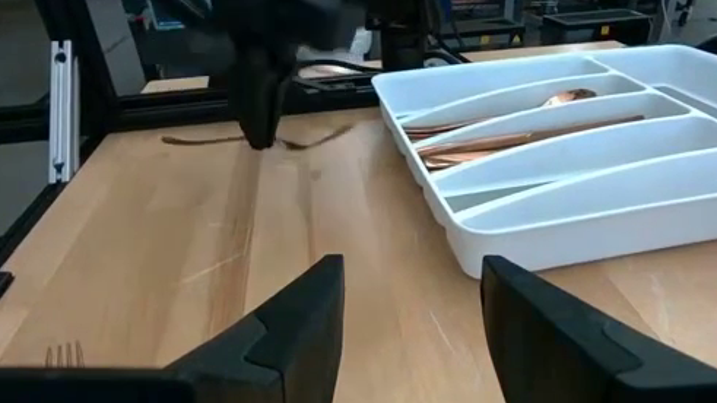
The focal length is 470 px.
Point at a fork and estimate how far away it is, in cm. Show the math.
Pixel: (67, 352)
Edge pixels: (45, 354), (82, 354)
Span in pixels = 82 - 45 = 37 px
Real span ≈ 2.2 cm
Distance = focal length · real span / span in pixels = 470 · 2.2 / 37 = 27.9 cm
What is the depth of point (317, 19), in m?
0.318
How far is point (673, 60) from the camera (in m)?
0.556
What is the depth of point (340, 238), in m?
0.353
